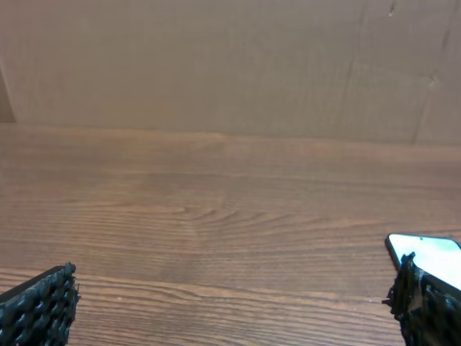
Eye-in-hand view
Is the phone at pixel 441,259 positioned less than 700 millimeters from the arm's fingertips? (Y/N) Y
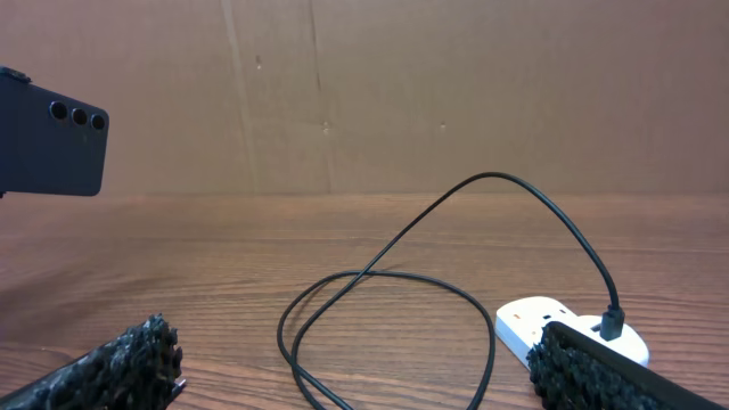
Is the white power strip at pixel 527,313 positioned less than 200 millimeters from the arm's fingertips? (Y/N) N
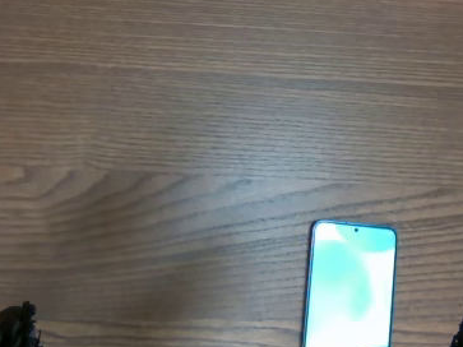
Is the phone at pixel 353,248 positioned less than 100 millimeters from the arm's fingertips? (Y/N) N
